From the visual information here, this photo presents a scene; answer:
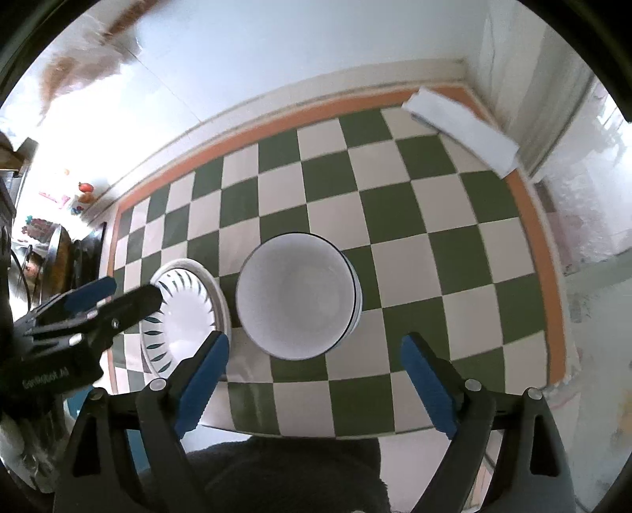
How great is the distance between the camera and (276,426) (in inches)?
10.57

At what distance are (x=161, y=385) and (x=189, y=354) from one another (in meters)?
0.286

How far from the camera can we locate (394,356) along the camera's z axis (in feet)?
0.836

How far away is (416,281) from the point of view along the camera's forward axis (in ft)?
0.876

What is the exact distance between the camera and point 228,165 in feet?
1.283

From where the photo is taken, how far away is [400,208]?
0.291m

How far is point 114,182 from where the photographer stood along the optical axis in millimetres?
469

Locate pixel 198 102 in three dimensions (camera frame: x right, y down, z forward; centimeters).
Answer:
(-21.9, -30.2, 34.0)

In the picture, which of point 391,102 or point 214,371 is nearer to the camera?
point 214,371

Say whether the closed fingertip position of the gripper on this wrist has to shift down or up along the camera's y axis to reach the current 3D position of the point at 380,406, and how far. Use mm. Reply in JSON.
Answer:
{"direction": "down", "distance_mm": 125}

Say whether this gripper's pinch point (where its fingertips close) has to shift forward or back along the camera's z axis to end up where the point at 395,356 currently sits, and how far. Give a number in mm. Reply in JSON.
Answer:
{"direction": "forward", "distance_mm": 125}

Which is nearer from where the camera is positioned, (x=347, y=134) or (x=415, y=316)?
(x=415, y=316)

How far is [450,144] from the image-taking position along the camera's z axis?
290 mm

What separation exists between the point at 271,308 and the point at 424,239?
0.630 ft

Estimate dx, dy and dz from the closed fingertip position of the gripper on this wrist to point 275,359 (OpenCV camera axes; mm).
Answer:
(-54, 80, 161)

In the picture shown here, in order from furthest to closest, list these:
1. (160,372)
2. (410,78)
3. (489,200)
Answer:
(410,78) > (160,372) > (489,200)

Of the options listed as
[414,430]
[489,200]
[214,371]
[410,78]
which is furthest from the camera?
[410,78]

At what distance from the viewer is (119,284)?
0.423 meters

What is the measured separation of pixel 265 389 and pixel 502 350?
29.8 cm

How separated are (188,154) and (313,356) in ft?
1.601

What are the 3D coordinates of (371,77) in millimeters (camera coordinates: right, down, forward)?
(95, -333, 336)

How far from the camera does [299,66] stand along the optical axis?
0.310 meters

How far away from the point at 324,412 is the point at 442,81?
0.571m

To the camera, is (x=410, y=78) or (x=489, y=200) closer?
(x=489, y=200)

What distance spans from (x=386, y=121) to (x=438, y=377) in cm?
37.2

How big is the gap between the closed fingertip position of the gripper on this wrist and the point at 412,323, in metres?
0.169

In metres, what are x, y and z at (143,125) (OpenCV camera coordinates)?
(-0.352, -0.284, 0.345)
